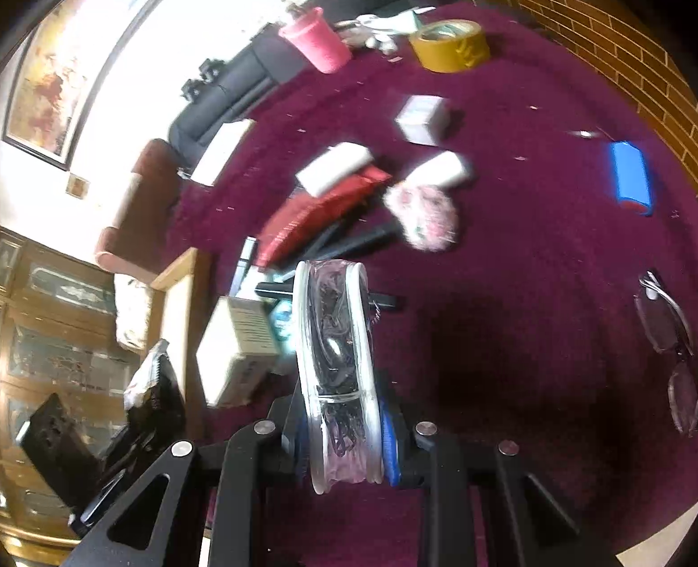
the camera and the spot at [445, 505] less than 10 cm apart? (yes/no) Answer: Yes
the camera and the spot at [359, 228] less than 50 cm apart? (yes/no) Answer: Yes
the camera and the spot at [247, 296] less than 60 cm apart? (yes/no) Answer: Yes
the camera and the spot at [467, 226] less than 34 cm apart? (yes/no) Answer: Yes
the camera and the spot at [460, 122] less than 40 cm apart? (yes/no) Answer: Yes
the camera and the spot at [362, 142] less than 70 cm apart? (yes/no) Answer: Yes
